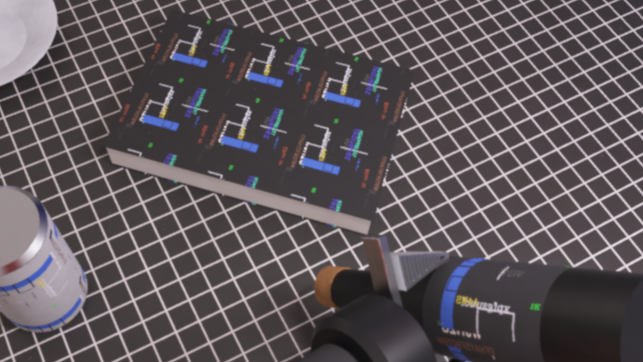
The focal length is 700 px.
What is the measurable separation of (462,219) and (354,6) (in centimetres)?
25.4

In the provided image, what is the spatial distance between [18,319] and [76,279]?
0.050 m

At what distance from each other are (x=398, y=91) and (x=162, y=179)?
0.223m

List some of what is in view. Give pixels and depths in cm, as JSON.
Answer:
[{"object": "can", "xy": [16, 258], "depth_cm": 43.2}, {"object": "bottle", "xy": [541, 320], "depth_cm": 34.3}, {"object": "book", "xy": [263, 121], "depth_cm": 60.5}]

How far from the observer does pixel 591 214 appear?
61.6 cm

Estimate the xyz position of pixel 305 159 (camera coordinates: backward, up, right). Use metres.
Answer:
(-0.589, 0.018, -0.013)

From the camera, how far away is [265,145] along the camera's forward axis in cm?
59.3

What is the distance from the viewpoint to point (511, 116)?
2.172 feet

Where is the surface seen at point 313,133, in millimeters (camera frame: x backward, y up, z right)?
(-602, 41, -7)

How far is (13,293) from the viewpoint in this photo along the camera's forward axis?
0.456 meters

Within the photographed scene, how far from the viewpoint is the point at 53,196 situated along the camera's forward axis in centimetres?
59.0

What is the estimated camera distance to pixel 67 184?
0.596 m

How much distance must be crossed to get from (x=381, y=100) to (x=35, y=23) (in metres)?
0.341

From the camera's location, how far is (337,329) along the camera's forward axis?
1.171 feet

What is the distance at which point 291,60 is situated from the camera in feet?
2.101
